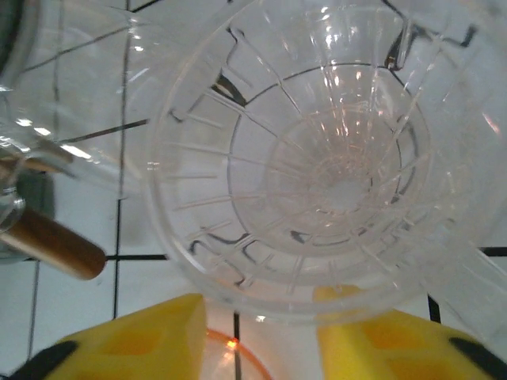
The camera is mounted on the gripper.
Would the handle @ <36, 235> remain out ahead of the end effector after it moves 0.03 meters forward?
yes
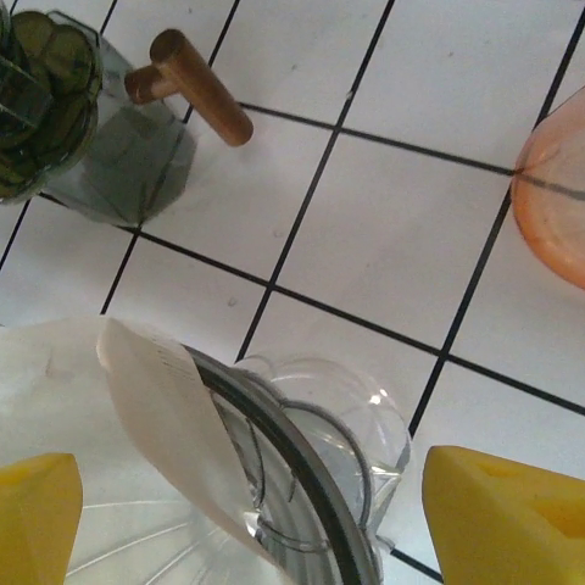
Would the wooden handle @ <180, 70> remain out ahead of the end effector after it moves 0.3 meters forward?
no
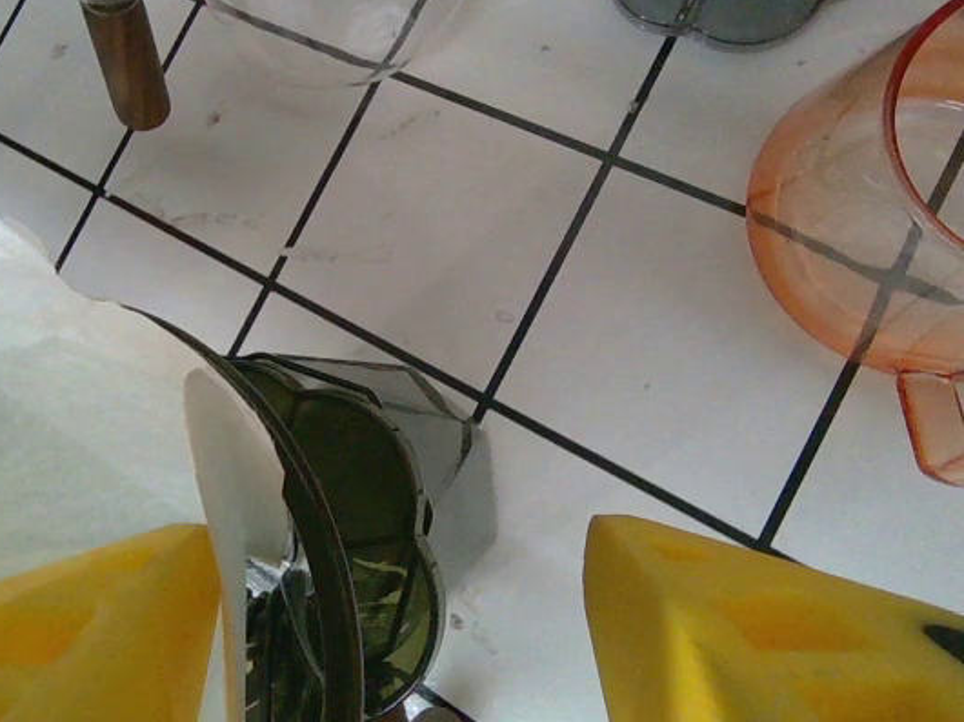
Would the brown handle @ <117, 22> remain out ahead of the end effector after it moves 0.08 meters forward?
yes
